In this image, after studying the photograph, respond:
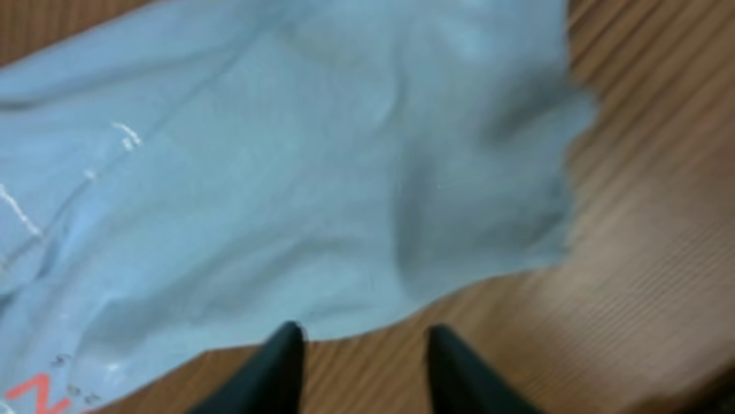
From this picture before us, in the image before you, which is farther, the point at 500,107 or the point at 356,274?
the point at 356,274

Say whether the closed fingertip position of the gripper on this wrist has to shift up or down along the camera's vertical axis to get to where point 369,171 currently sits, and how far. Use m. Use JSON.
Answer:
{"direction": "up", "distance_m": 0.053}

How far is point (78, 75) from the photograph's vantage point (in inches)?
8.55

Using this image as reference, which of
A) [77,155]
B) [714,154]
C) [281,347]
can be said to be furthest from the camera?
[77,155]

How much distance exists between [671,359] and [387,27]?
0.767 ft

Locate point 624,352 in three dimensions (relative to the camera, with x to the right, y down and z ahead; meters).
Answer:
(0.147, 0.083, 0.208)

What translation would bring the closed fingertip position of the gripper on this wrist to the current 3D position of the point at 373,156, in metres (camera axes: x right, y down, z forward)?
(0.005, -0.061, 0.104)

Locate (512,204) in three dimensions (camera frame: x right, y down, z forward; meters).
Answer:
(0.077, -0.001, 0.193)

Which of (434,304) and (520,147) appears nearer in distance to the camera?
(520,147)

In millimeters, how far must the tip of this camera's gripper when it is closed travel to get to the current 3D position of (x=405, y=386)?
177

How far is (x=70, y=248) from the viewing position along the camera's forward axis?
0.27m

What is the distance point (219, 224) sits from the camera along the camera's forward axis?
23.2 centimetres

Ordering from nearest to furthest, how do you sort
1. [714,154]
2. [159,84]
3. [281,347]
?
[281,347] < [714,154] < [159,84]

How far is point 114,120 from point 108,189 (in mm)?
47

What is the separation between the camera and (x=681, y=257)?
0.18 m

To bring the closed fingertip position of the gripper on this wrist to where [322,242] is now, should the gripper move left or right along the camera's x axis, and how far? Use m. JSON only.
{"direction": "left", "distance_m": 0.025}

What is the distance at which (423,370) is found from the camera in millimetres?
240

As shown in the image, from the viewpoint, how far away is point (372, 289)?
226 mm

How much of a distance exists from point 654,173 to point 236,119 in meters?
0.21

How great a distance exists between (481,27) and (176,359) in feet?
0.99

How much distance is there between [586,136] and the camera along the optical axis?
176 mm

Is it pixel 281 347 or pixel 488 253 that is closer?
pixel 281 347

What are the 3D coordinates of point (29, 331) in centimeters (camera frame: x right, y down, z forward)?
(-27.7, 10.4, 30.5)

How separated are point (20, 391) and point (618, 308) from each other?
0.48 m

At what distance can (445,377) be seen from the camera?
7.6cm

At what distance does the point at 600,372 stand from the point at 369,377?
140 mm

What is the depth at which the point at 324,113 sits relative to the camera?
19.6 centimetres
